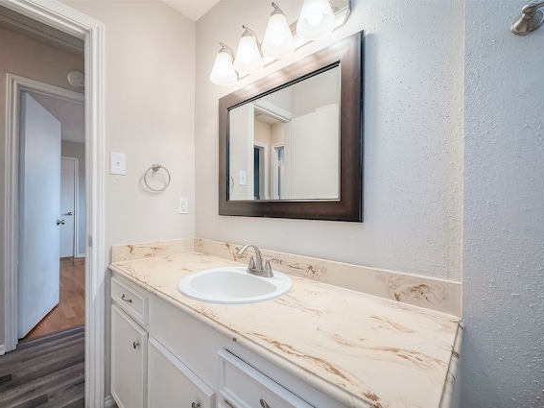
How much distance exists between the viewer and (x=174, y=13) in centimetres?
148

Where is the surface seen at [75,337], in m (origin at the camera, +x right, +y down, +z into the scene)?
(-1.61, 1.08, 1.80)

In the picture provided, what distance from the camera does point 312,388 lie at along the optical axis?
45 centimetres

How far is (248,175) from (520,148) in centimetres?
100

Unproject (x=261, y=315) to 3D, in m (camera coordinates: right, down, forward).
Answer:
(-0.03, 0.32, 0.67)

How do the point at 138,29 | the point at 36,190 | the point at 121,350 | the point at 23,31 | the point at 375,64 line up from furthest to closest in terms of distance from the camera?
the point at 36,190
the point at 23,31
the point at 138,29
the point at 121,350
the point at 375,64

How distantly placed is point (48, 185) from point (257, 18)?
242 centimetres

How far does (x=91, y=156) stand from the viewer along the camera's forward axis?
114 cm

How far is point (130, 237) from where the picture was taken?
1283 millimetres

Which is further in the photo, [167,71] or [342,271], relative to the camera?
[167,71]

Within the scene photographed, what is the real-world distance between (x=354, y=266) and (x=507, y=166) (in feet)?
1.66

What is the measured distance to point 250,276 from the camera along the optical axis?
105 cm

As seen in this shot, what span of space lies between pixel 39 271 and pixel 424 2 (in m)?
3.04

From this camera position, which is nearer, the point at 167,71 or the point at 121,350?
the point at 121,350

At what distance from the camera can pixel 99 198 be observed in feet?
3.79

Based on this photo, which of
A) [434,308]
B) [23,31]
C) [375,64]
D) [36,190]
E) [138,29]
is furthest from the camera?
[36,190]

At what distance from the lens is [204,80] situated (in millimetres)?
1527

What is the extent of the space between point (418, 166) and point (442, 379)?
577mm

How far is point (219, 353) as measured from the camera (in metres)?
0.61

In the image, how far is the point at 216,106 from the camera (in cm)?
146

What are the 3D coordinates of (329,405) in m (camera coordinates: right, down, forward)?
(0.10, 0.36, 0.43)

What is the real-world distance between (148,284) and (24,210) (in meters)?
1.69

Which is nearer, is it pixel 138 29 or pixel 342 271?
pixel 342 271
